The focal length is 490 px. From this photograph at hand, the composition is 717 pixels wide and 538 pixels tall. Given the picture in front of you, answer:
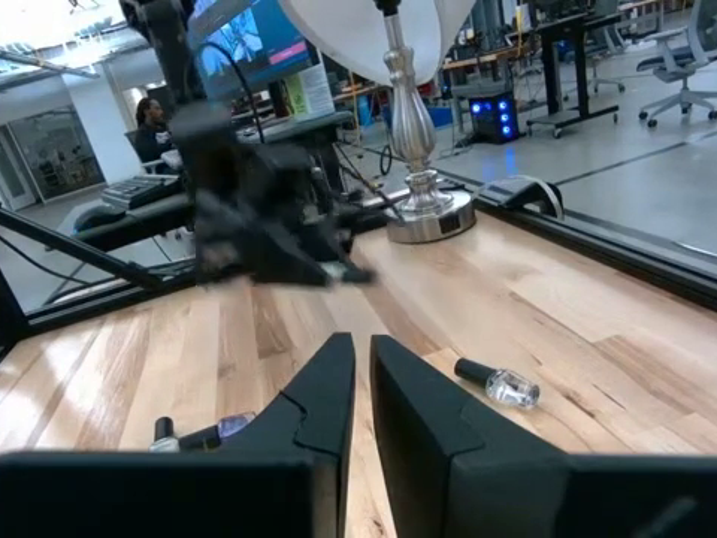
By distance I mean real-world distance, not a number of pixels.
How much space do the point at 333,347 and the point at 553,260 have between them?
1.620 feet

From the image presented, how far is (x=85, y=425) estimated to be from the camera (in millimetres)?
440

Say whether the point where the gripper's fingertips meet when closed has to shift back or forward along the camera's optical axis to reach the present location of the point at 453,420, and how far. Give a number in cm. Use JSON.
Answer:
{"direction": "back", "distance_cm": 4.2}

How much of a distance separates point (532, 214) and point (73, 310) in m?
0.68

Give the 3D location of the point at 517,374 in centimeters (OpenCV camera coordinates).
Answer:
(12.1, 8.1, 38.2)

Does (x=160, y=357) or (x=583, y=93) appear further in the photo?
(x=583, y=93)

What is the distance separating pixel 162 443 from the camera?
37.1cm

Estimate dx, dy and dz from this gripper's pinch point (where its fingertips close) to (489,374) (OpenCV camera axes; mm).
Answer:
(96, 59, 258)

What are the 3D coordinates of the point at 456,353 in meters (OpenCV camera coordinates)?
(0.083, 0.072, 0.423)

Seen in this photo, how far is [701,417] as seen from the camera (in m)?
0.31

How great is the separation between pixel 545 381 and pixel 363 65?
51.2cm

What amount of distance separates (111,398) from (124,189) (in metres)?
0.97

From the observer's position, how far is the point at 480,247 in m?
0.62

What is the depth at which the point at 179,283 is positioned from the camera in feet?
2.40

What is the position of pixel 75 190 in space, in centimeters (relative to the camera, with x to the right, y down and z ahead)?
(-289.1, -80.2, 465.1)

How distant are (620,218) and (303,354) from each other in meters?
2.90

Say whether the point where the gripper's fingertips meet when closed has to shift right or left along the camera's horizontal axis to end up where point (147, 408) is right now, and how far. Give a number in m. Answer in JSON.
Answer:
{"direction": "left", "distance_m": 0.204}

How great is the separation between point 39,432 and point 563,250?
0.58 meters

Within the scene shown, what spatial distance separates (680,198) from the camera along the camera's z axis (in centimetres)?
296.8

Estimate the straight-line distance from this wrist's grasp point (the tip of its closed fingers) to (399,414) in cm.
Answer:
3.1

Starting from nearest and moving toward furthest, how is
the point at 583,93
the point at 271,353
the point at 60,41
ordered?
1. the point at 271,353
2. the point at 60,41
3. the point at 583,93

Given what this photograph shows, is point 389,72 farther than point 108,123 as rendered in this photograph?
No

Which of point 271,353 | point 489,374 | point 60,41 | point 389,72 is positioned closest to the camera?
point 489,374

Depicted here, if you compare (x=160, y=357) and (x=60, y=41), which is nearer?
(x=160, y=357)

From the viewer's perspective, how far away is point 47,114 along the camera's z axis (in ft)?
14.41

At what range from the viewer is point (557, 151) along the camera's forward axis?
4439mm

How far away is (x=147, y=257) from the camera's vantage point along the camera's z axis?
40.36 inches
